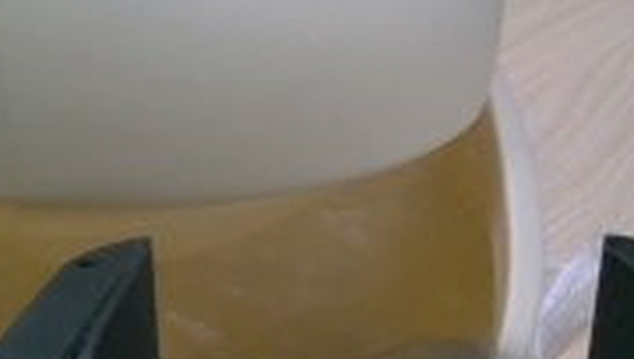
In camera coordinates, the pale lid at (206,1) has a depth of 10.0 cm.
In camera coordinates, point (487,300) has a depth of 14.0 cm.
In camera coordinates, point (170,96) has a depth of 10.3 cm.
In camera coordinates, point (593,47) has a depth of 49.9 cm.
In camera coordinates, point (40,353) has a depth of 6.8 cm.
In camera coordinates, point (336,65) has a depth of 10.9 cm.
